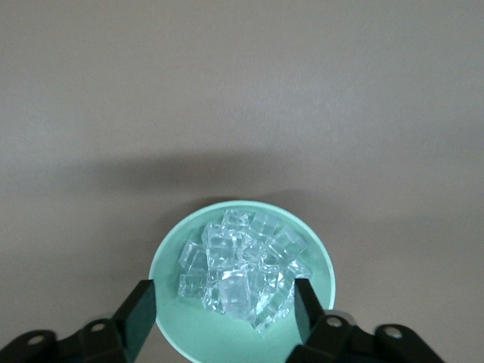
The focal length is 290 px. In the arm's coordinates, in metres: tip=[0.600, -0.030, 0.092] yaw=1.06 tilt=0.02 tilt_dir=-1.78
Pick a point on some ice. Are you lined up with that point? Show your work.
Ice: pixel (243, 276)
Going straight down, the gripper lands at: (231, 247)
Offset right in the picture ≈ 0.009 m
Offset up in the picture ≈ -0.027 m
Picture right, in the arm's axes = (cos(yaw), sin(yaw)) = (cos(1.06), sin(1.06)) = (0.489, 0.872)
Picture up, in the arm's axes = (-sin(yaw), cos(yaw)) = (-0.872, 0.489)
Move = offset right × picture right + offset up × picture up = 0.009 × (0.489, 0.872) + (-0.027) × (-0.872, 0.489) = (0.028, -0.005) m
New position = tip + move = (0.600, -0.030) + (0.028, -0.005) = (0.628, -0.035) m
Length of the move = √(0.028² + (-0.005)²) = 0.028 m
Lined up (within 0.02 m)? 0.028 ≥ 0.02, so no
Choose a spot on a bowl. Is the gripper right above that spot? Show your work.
Bowl: pixel (227, 340)
Going straight down, the gripper lands at: (231, 247)
Offset right in the picture ≈ -0.004 m
Offset up in the picture ≈ -0.080 m
Picture right, in the arm's axes = (cos(yaw), sin(yaw)) = (cos(1.06), sin(1.06)) = (0.489, 0.872)
Picture up, in the arm's axes = (-sin(yaw), cos(yaw)) = (-0.872, 0.489)
Move = offset right × picture right + offset up × picture up = -0.004 × (0.489, 0.872) + (-0.080) × (-0.872, 0.489) = (0.068, -0.043) m
New position = tip + move = (0.600, -0.030) + (0.068, -0.043) = (0.668, -0.073) m
Length of the move = √(0.068² + (-0.043)²) = 0.080 m
Lined up (within 0.02 m)? 0.080 ≥ 0.02, so no
